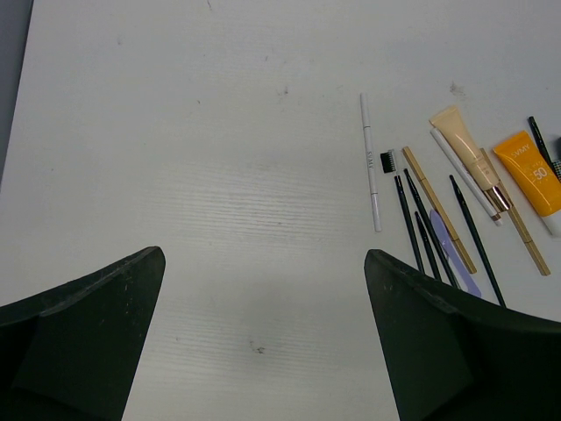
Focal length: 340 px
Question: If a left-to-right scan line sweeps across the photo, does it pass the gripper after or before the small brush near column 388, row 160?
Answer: Before

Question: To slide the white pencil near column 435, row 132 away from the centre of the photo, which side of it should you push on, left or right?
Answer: Left

